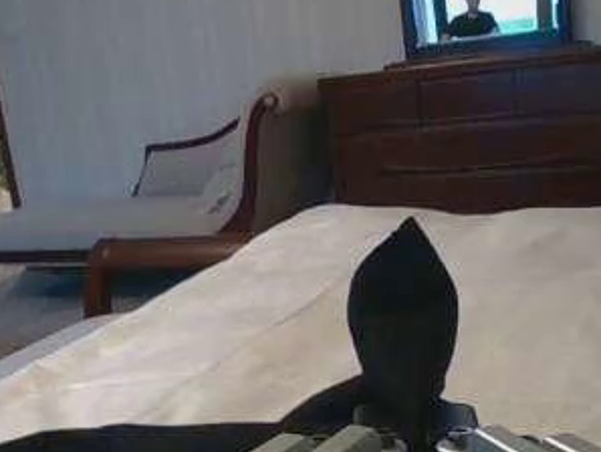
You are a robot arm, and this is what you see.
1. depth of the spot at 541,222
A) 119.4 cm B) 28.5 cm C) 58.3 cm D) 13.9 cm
A) 119.4 cm
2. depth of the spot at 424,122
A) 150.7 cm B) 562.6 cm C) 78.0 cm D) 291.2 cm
D) 291.2 cm
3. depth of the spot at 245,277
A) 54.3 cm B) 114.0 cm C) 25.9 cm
B) 114.0 cm
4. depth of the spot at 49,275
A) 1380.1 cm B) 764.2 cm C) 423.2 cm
C) 423.2 cm
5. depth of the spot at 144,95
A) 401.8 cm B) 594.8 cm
A) 401.8 cm
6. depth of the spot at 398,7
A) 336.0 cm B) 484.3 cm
A) 336.0 cm
